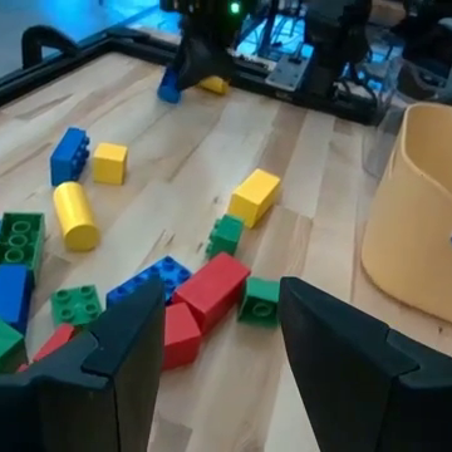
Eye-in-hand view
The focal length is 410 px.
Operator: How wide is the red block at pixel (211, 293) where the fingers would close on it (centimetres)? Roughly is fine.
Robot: 4 cm
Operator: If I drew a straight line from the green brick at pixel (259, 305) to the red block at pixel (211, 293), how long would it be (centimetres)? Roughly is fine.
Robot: 4 cm
